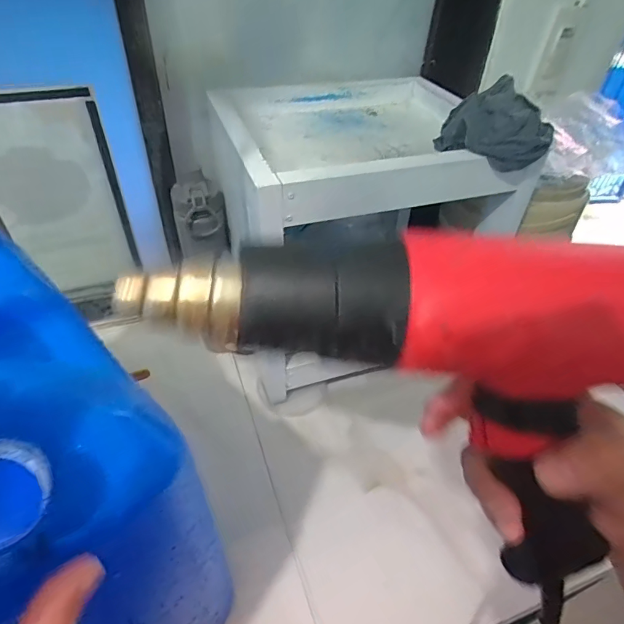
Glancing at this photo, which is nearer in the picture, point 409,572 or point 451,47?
point 409,572

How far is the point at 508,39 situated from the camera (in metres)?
0.740

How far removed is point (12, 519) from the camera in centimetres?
17.1

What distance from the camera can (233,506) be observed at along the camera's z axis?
0.573 m

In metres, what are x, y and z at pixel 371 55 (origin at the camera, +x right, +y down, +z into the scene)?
(0.092, -0.399, 0.681)

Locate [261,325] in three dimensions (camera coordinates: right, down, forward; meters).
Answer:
(-0.022, 0.006, 0.190)

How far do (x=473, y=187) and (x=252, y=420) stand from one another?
0.442 meters

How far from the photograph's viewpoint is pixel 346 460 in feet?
2.003

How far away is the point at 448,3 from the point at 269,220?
495mm

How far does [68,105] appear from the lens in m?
0.553

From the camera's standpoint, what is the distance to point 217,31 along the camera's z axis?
2.289 feet

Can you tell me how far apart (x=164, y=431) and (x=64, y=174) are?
0.510 meters

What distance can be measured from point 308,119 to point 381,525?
0.571 m

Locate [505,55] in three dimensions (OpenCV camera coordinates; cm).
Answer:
(33.2, -44.0, 75.1)

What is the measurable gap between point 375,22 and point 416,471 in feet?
2.129

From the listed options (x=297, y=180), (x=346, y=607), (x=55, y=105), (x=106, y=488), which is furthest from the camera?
(x=55, y=105)

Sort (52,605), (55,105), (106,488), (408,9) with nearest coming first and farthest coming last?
1. (52,605)
2. (106,488)
3. (55,105)
4. (408,9)

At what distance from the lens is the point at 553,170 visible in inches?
23.75

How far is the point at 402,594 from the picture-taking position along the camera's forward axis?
0.507 m

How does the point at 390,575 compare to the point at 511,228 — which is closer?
the point at 390,575

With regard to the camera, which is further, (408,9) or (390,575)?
(408,9)

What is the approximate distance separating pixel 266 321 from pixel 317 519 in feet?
1.504

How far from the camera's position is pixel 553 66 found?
0.708 m
